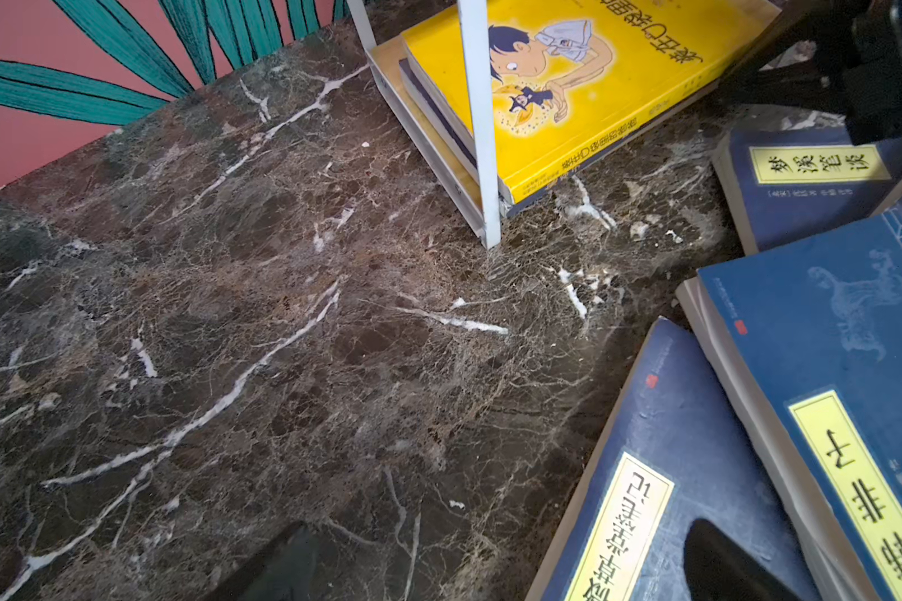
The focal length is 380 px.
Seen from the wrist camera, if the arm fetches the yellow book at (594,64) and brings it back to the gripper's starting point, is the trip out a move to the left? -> no
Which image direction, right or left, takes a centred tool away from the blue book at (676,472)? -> left
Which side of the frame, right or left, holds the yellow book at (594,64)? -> right
